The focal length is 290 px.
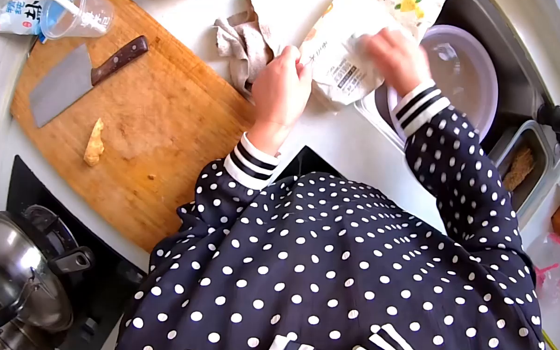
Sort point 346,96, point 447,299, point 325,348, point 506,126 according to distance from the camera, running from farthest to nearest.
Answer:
point 506,126 → point 346,96 → point 447,299 → point 325,348

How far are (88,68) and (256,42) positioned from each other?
0.948 ft

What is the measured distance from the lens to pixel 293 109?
35.5 centimetres

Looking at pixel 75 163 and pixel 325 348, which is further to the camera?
pixel 75 163

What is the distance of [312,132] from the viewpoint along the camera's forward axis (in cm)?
47.5

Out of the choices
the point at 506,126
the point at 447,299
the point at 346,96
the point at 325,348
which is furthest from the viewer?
the point at 506,126

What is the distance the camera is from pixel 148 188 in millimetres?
459

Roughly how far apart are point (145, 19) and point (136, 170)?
0.249m

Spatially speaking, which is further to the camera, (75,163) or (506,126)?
(506,126)

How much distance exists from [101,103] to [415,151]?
510 millimetres

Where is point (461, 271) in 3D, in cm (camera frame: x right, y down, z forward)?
(18.5, 10.2, 24.0)

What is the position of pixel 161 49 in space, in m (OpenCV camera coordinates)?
(-0.187, -0.192, 0.387)

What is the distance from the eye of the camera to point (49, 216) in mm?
491

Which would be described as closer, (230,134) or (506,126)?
(230,134)

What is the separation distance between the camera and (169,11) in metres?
0.396

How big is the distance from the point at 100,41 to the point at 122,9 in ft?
0.220

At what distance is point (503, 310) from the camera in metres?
0.168

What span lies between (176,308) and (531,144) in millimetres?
925

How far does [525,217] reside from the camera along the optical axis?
589mm

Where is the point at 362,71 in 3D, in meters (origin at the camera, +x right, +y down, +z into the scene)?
(0.127, -0.161, 0.411)

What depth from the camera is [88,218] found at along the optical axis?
20.77 inches

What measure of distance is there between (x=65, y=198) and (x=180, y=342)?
542mm

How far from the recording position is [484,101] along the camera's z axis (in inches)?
23.71
